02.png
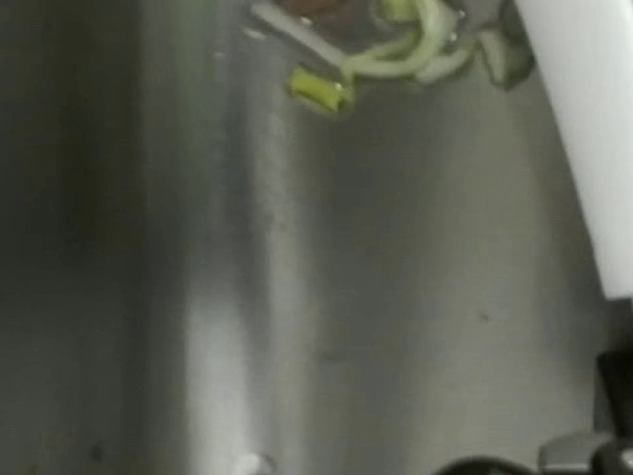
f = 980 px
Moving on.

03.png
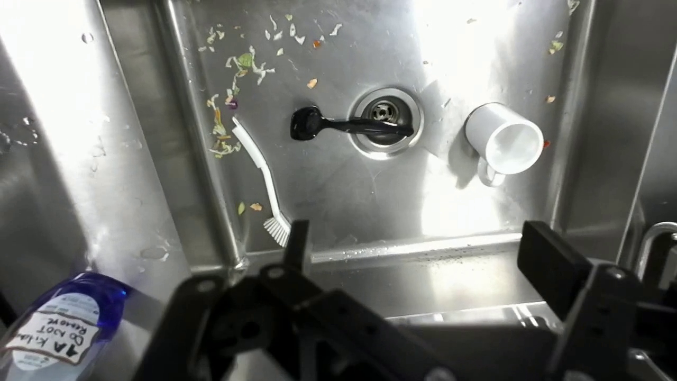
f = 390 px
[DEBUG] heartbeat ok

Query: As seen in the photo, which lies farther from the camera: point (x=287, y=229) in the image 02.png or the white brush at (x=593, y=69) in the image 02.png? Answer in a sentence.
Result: Point (x=287, y=229) in the image 02.png is the more distant one.
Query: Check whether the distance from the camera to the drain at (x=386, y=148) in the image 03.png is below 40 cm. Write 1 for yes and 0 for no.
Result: 0
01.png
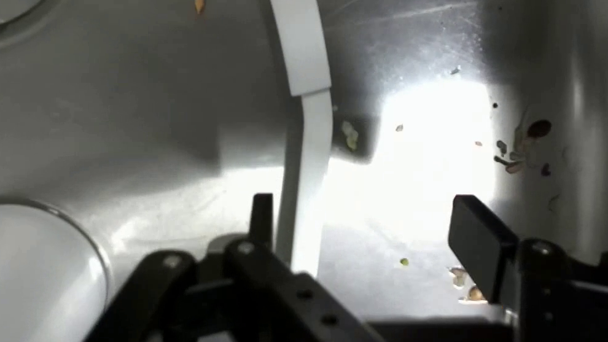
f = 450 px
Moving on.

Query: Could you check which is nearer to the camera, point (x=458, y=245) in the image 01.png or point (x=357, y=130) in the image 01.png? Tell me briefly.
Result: Should be point (x=458, y=245) in the image 01.png.
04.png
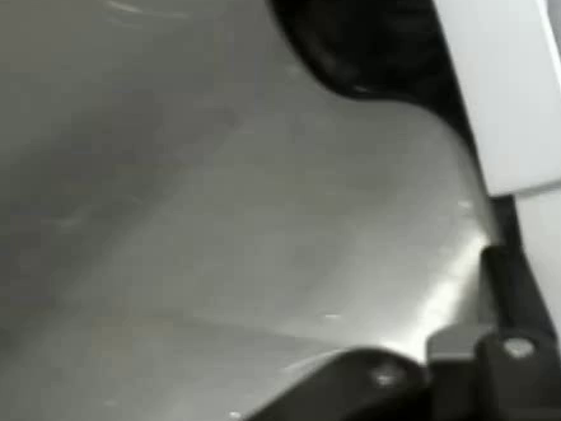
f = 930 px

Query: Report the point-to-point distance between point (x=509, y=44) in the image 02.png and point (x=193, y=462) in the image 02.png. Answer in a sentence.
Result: It's about 10.0 cm.
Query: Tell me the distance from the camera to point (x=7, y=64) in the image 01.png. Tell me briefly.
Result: Looks like 18.9 cm.
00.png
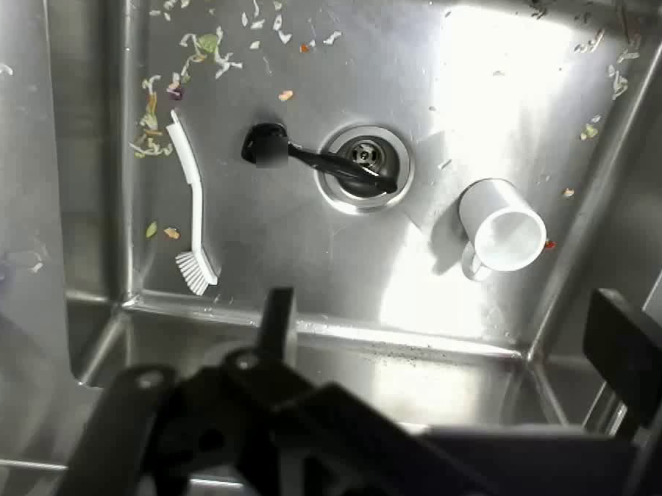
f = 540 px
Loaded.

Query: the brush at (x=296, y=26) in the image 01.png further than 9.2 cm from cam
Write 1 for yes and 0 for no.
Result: 1
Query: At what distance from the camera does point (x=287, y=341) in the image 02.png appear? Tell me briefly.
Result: Maybe 19.0 cm.
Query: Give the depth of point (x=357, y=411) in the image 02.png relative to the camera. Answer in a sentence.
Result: It's roughly 18.9 cm from the lens.
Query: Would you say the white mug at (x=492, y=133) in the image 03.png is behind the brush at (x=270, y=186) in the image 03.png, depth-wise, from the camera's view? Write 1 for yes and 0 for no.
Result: 0
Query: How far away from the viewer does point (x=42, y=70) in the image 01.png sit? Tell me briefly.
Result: Close to 19.1 cm.
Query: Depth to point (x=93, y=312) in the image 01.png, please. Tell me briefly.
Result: Depth: 20.6 cm.
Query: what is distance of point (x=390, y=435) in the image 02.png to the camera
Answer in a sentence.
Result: I'd estimate 18.8 cm.
